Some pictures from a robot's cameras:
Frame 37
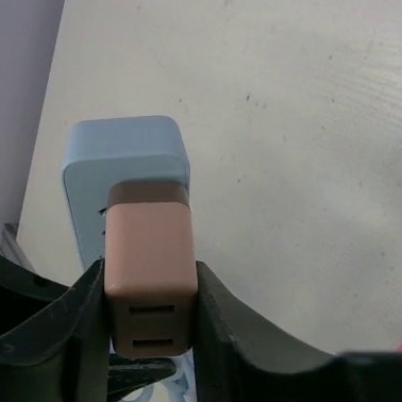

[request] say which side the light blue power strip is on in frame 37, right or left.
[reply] left
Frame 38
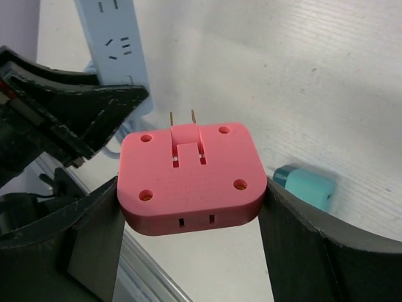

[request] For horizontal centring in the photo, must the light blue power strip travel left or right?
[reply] right
